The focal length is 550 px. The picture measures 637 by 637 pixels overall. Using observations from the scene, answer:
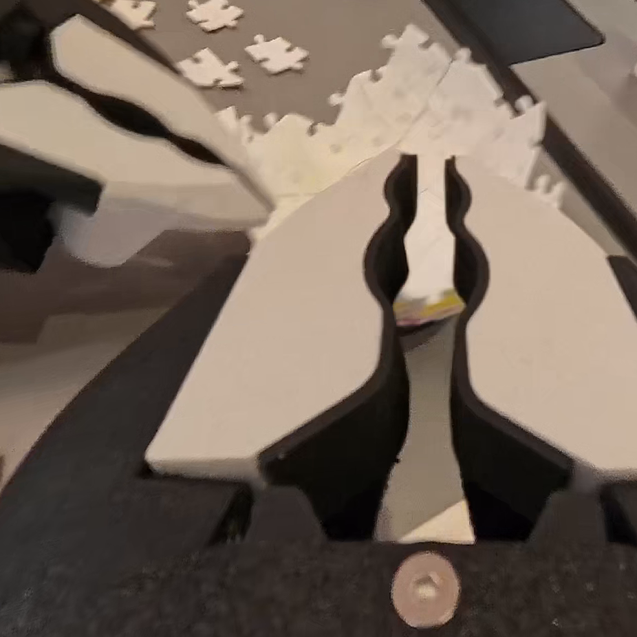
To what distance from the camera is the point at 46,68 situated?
0.186 m

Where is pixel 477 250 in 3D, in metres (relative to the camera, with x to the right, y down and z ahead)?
(0.028, -0.012, 0.092)

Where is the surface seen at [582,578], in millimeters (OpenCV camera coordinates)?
(24, 23, 52)

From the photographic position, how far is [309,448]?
0.232 feet

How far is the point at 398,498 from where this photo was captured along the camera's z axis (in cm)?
22.6

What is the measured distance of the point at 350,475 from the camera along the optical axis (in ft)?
0.253

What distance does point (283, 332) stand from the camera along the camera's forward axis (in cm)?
8.4

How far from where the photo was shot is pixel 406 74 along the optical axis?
242mm

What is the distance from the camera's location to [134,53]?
0.648ft

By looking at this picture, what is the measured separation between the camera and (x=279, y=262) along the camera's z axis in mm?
95

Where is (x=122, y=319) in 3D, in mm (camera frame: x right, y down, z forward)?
(-79, -4, 262)

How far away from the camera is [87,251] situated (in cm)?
21.7
